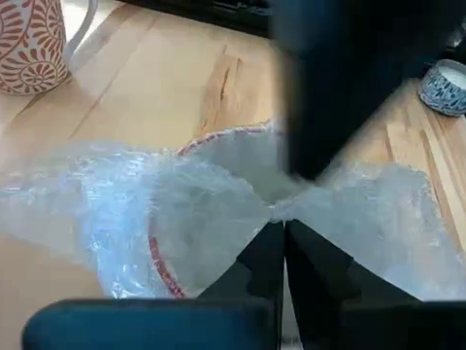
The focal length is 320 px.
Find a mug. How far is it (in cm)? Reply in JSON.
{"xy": [451, 87], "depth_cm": 36.4}
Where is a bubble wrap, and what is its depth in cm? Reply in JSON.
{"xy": [206, 191], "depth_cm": 12.5}
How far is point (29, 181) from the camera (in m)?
0.22
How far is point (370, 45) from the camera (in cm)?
6.3
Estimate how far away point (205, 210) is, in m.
0.12
